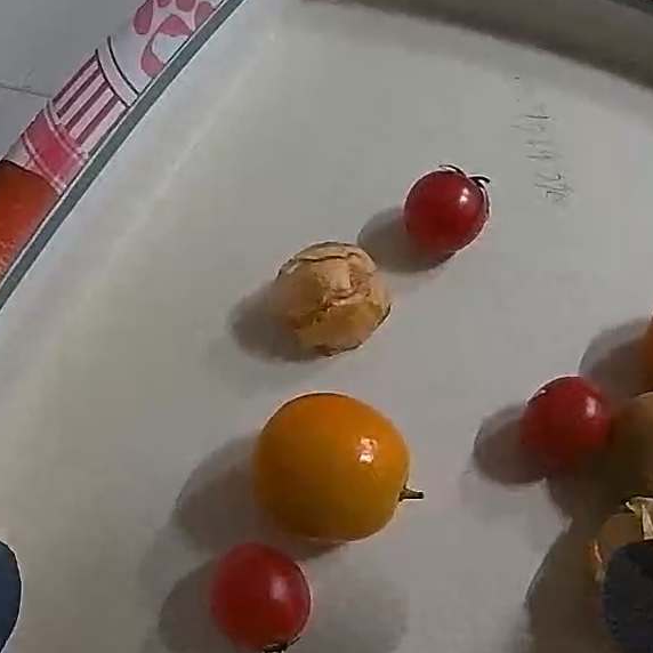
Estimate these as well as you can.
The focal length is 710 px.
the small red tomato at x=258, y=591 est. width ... 2.3cm
